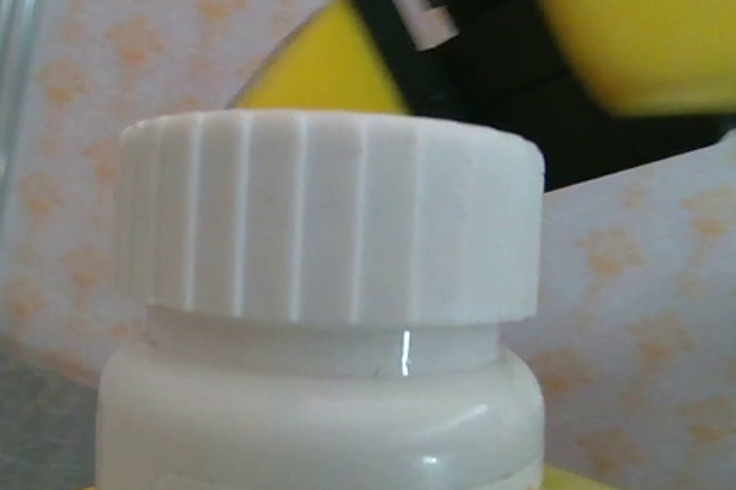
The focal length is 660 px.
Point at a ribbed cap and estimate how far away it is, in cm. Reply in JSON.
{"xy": [319, 218], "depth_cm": 4.6}
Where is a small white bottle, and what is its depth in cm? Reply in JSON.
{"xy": [322, 423], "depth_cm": 4.6}
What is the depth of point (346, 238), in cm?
4.6
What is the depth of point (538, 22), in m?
0.143
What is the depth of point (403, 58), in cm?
15.6
